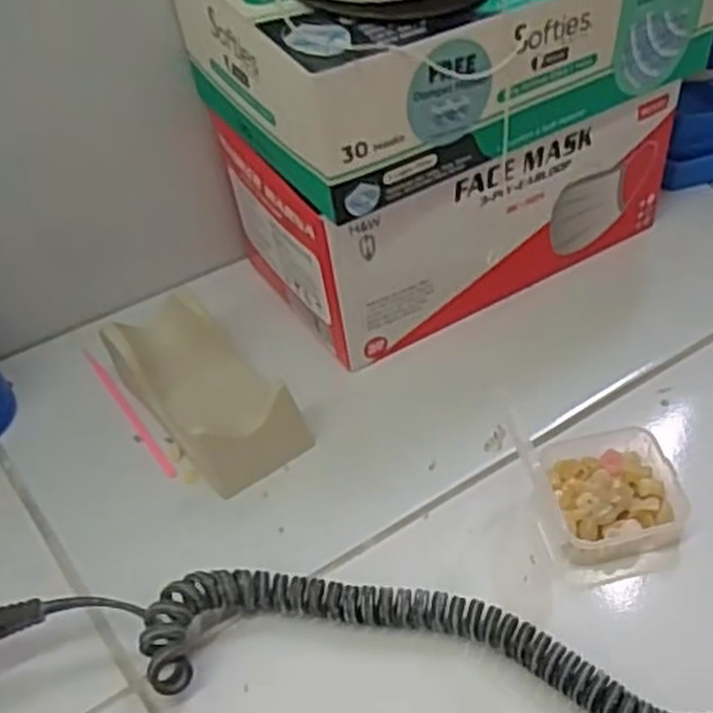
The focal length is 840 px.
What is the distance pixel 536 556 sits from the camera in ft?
1.09

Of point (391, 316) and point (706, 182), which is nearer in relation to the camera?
point (391, 316)

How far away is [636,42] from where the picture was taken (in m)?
0.38

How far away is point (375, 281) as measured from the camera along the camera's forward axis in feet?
1.27

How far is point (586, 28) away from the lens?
0.36m

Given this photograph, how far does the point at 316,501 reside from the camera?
1.209ft

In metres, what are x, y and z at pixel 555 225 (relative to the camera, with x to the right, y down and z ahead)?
(0.100, -0.064, 0.424)

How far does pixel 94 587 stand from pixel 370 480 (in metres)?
0.12

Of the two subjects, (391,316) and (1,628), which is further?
(391,316)

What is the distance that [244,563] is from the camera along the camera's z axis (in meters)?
0.35

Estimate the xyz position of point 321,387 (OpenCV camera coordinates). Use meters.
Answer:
(-0.014, 0.016, 0.411)

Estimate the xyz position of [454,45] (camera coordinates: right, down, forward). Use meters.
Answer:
(0.039, -0.110, 0.331)

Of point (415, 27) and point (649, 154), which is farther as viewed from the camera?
point (649, 154)

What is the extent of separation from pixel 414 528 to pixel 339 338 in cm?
9.9

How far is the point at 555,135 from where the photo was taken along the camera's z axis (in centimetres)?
39.3

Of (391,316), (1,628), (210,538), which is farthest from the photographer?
(391,316)

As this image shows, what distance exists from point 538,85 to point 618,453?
0.15 meters

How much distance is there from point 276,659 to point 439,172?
0.20 meters

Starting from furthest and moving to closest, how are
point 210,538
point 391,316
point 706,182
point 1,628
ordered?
1. point 706,182
2. point 391,316
3. point 210,538
4. point 1,628

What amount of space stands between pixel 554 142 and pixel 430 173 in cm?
7.1

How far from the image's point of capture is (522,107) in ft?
1.19

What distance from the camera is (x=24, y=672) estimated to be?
0.33 meters

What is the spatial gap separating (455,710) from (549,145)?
25.2 centimetres
